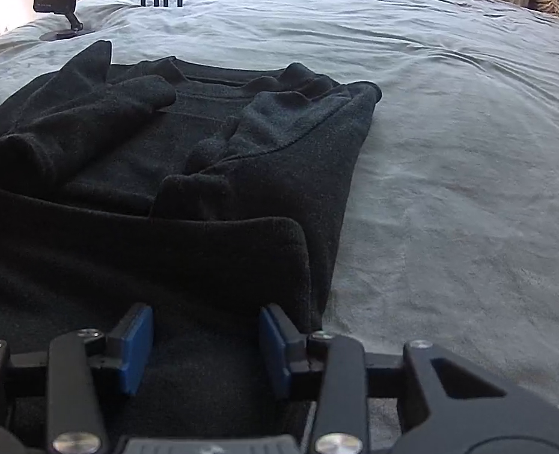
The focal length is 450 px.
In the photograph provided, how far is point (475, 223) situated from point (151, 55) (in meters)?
0.379

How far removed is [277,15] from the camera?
67.9cm

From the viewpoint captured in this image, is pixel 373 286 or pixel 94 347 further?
pixel 373 286

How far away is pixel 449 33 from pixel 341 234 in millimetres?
621

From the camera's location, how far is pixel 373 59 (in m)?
0.498

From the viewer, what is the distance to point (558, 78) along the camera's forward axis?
22.20 inches

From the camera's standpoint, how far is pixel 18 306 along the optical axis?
148 millimetres

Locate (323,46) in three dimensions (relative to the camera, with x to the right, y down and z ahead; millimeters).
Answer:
(60, -223, 525)

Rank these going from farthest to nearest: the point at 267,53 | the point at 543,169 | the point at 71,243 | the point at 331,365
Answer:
the point at 267,53
the point at 543,169
the point at 71,243
the point at 331,365

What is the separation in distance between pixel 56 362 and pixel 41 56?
1.634 feet

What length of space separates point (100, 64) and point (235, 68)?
0.465 ft

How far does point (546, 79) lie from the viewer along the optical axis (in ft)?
1.776

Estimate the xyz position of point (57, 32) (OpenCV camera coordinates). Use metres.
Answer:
(-0.327, -0.295, 0.567)

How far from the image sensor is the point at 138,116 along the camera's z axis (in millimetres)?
287

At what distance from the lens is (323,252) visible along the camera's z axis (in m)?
0.198

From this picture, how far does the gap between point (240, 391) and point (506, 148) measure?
32.1cm

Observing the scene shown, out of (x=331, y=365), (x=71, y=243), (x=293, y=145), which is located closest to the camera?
(x=331, y=365)

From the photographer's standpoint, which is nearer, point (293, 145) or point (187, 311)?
point (187, 311)

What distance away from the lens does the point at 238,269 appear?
16.7 centimetres

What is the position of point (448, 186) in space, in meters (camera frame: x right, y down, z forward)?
(0.115, -0.026, 0.288)

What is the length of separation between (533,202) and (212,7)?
63.3 cm

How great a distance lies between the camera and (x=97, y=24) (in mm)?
613

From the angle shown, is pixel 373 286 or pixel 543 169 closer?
pixel 373 286
